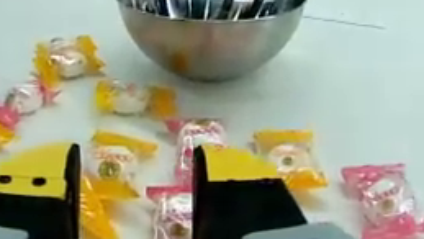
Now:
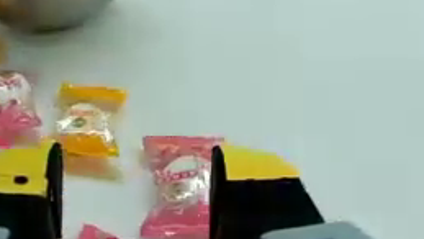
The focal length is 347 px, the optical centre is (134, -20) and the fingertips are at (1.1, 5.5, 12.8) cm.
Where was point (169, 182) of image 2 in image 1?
[379, 200]
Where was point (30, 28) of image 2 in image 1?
[200, 78]
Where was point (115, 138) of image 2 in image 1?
[322, 171]
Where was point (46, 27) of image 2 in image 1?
[216, 77]
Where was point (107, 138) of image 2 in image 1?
[316, 172]
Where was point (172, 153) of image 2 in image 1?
[370, 178]
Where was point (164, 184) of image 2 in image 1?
[375, 202]
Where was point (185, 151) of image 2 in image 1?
[380, 176]
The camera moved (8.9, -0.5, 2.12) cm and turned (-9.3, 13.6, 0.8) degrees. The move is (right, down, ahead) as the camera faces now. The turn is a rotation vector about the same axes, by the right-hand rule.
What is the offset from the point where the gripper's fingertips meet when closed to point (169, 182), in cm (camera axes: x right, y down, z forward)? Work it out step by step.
Match in image 1: (379, 200)
Lens distortion: too large to triangulate
Depth by eye ≈ 16.4 cm
Right of the camera ≈ 1.9 cm
Down from the camera ≈ 11.0 cm
From the fingertips = (right, down, depth) - fingertips = (1.9, 11.0, 16.4) - (1.1, 5.5, 12.8) = (0.8, 5.5, 3.6) cm
Would the fingertips close on that exact spot? no
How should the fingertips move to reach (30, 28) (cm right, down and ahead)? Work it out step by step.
Match in image 1: (200, 78)
Lens distortion: too large to triangulate
Depth by eye ≈ 30.7 cm
Right of the camera ≈ -9.6 cm
Down from the camera ≈ 4.4 cm
From the fingertips = (right, down, depth) - fingertips = (-9.6, 4.4, 30.7) - (1.1, 5.5, 12.8) = (-10.7, -1.1, 17.9) cm
Would the fingertips close on that exact spot? no
